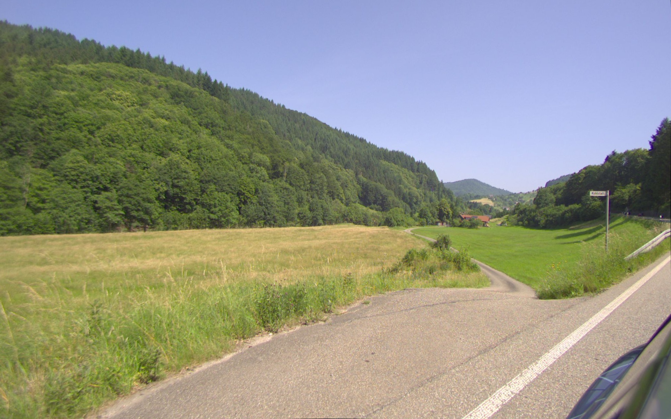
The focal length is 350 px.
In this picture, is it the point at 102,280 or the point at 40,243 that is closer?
the point at 102,280

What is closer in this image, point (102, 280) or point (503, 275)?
point (102, 280)

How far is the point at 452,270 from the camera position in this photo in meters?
32.9

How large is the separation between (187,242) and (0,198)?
42652 mm

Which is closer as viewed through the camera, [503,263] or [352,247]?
[503,263]

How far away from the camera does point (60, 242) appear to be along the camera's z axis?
2578 inches

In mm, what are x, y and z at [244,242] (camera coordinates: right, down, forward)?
(-19976, 8230, 79981)

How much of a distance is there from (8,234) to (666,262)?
104 meters

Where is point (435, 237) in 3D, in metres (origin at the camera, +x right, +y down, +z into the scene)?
(23.01, 6.80, 76.51)

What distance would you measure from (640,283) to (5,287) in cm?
4144

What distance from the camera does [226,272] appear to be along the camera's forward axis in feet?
141

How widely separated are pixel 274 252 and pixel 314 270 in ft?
46.7

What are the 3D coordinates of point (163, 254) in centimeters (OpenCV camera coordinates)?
(-2889, 805, 5980)

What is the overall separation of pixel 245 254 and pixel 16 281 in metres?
29.0

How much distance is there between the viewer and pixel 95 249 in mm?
58441

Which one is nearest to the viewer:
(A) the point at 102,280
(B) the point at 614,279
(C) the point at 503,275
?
(B) the point at 614,279

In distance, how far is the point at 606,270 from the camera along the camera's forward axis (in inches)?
282

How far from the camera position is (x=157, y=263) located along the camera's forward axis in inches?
1795

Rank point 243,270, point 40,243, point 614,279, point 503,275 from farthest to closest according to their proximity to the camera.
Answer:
point 40,243 → point 243,270 → point 503,275 → point 614,279

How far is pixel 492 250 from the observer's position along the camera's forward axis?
79.6 meters

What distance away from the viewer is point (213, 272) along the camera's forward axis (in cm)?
4221

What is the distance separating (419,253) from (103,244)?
60.6 m

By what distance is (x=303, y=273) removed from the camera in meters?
44.7
